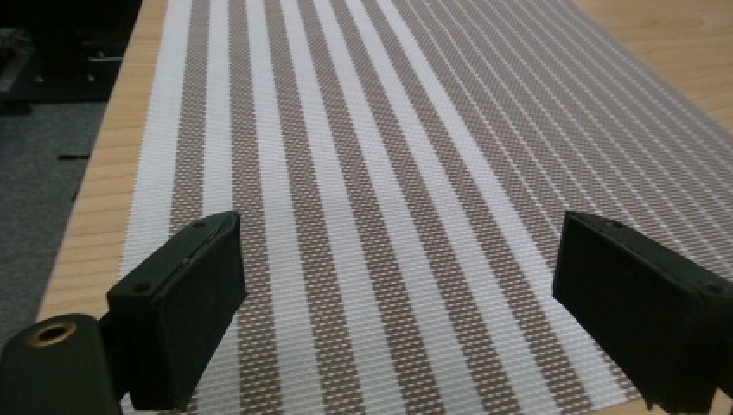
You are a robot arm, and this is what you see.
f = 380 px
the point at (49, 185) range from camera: 90.8 cm.
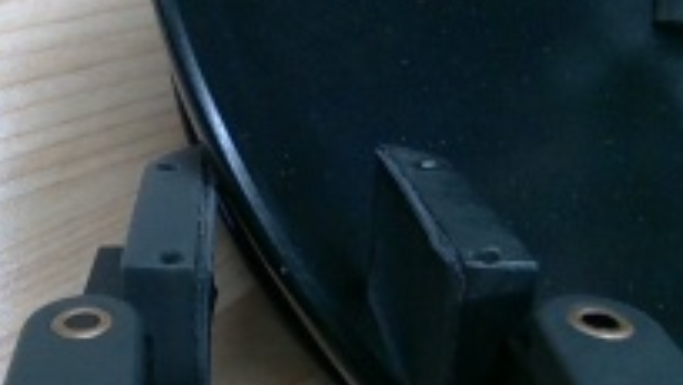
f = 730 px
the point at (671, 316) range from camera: 19.6 cm.
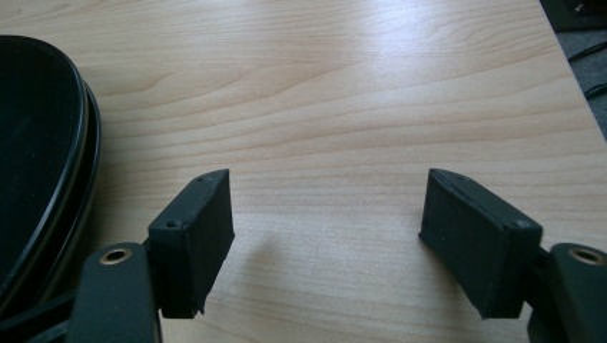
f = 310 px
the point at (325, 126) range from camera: 13.9 cm.
